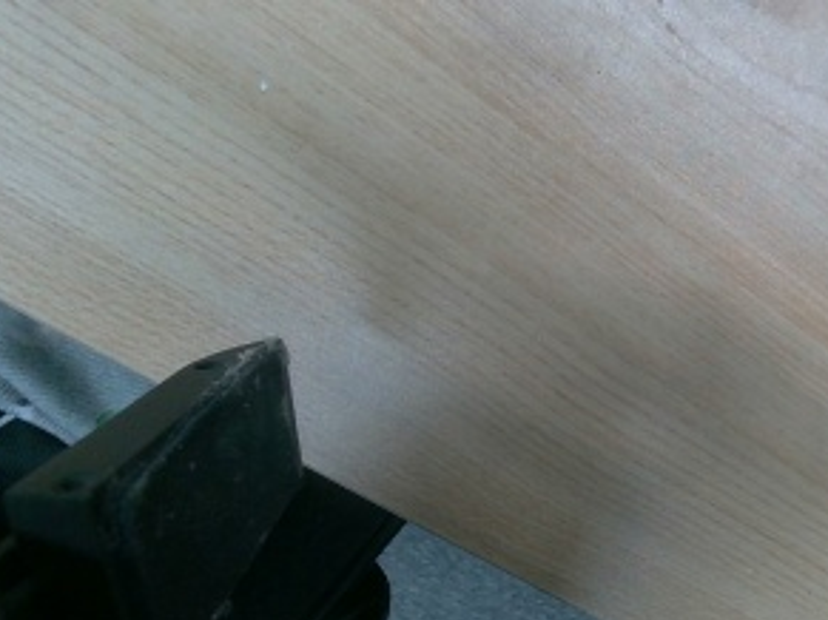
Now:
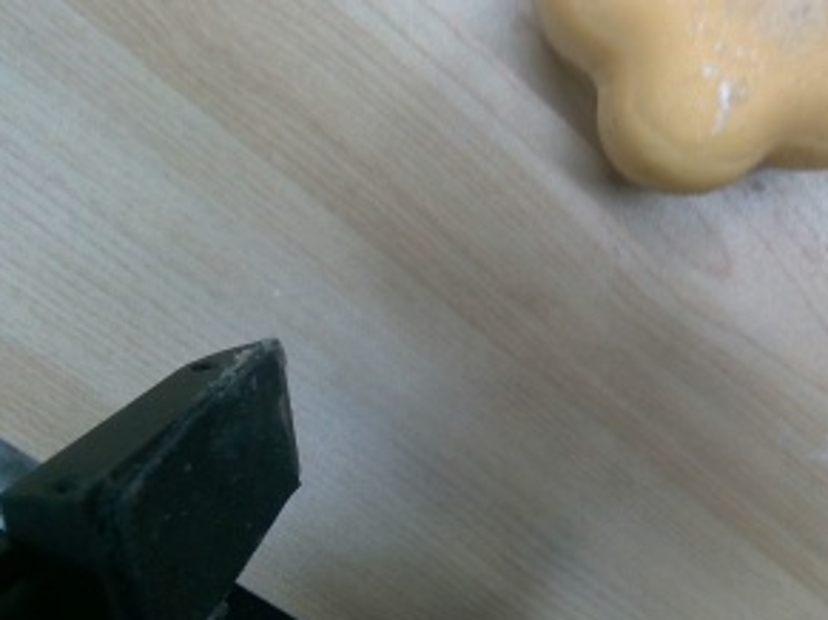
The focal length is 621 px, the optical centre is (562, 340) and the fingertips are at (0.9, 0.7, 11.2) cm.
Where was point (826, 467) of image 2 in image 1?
out of view
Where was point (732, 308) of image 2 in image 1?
[804, 59]
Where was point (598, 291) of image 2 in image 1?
[642, 48]
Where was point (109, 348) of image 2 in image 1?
[84, 173]
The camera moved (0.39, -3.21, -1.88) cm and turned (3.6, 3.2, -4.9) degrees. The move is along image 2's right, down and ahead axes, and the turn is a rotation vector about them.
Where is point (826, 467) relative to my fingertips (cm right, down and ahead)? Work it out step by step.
In image 1: out of view, so can't triangulate
Depth ≈ 14.2 cm
Right of the camera = (x − centre x) × depth ÷ focal length = (826 − 562) × 14.2 ÷ 621 = 6.0 cm
Down from the camera = (y − centre y) × depth ÷ focal length = (467 − 340) × 14.2 ÷ 621 = 2.9 cm
Offset = (right, down, depth) − fingertips = (6.0, 2.9, 14.2) − (0.9, 0.7, 11.2) = (5.1, 2.2, 3.0) cm
Between the fingers? no
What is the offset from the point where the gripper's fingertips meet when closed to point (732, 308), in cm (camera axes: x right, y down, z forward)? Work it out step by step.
In image 1: (804, 59)
Lens distortion: small
Corrected for the turn = (804, 59) rotated by (-3.6, -3.2, 4.9) degrees = (780, 129)
Disparity in y = 129 − 308 = -179 px
Pixels from centre = 129 − 340 = -211 px
Depth = (focal length × move down − pixels from centre × move ahead) ÷ disparity = (621 × (-3.21) − (-211) × (-1.88)) ÷ (-179) = (-1993.41 − 396.68) ÷ (-179) = -2390.09 ÷ (-179) = 13.4 cm
Right of the camera = (x − centre x) × depth ÷ focal length = (732 − 562) × 13.4 ÷ 621 = 3.7 cm
Down from the camera = (y − centre y) × depth ÷ focal length = (308 − 340) × 13.4 ÷ 621 = -0.7 cm
Offset = (right, down, depth) − fingertips = (3.7, -0.7, 13.4) − (0.9, 0.7, 11.2) = (2.8, -1.4, 2.2) cm
Between the fingers? no
